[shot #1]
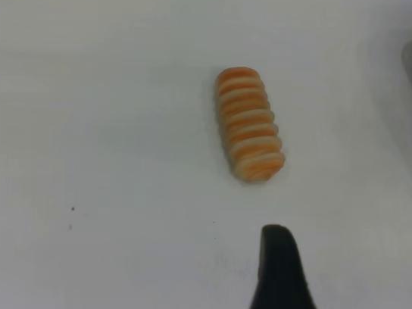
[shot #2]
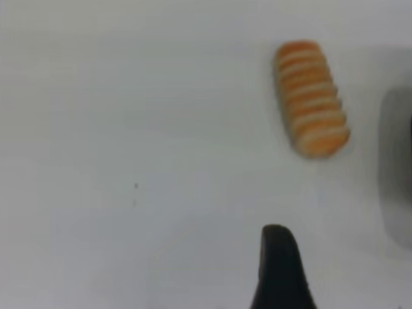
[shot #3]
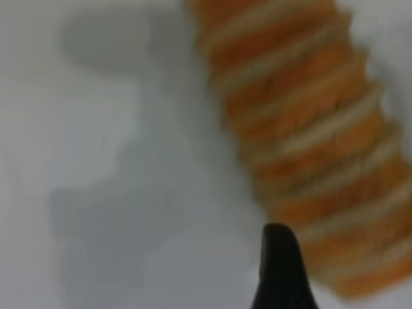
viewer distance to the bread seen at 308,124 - 17.6 cm.
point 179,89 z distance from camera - 21.4 cm.
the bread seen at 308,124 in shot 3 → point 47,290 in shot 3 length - 14.4 cm.
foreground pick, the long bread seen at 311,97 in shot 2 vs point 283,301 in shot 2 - Point 283,301 in shot 2.
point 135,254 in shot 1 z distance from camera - 48.7 cm.
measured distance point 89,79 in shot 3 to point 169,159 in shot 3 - 5.2 cm.
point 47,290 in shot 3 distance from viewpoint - 22.1 cm.
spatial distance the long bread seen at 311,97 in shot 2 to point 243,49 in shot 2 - 12.4 cm.
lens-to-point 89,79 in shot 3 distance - 21.1 cm.
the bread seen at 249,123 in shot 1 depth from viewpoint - 52.5 cm.
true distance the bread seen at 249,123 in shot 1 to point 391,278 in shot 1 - 22.8 cm.
